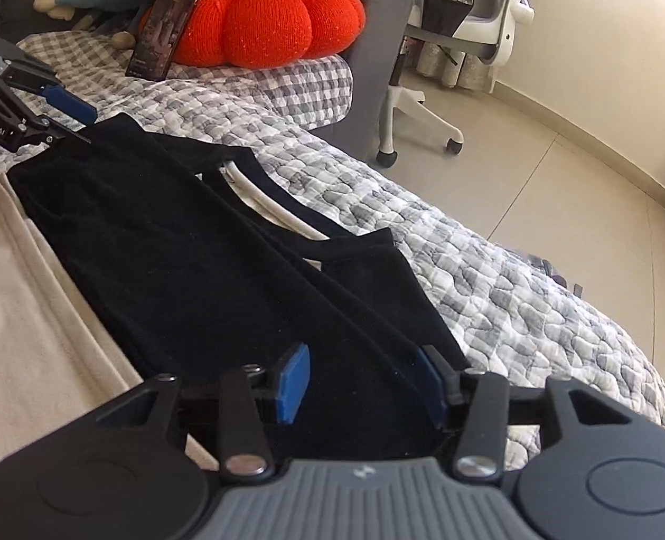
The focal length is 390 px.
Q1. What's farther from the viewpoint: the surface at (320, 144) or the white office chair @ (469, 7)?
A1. I'd go with the white office chair @ (469, 7).

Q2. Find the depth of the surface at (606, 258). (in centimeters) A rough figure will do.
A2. I'd estimate 109 cm.

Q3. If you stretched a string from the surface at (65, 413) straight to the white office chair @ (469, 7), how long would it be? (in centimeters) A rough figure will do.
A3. 109 cm

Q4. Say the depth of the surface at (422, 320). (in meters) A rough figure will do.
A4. 0.24 m, roughly.

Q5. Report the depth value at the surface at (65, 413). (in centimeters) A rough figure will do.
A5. It's 16 cm away.

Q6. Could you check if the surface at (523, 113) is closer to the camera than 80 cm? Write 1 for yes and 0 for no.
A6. 0

